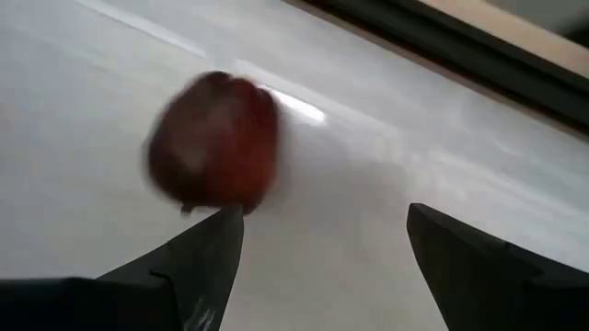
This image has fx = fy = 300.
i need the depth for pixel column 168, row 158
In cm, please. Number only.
13.2
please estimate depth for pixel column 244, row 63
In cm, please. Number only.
19.3
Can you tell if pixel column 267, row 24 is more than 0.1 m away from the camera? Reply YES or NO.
YES
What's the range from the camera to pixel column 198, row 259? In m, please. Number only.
0.070
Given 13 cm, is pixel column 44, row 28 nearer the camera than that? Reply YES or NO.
NO
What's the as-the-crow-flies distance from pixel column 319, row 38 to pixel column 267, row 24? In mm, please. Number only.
35
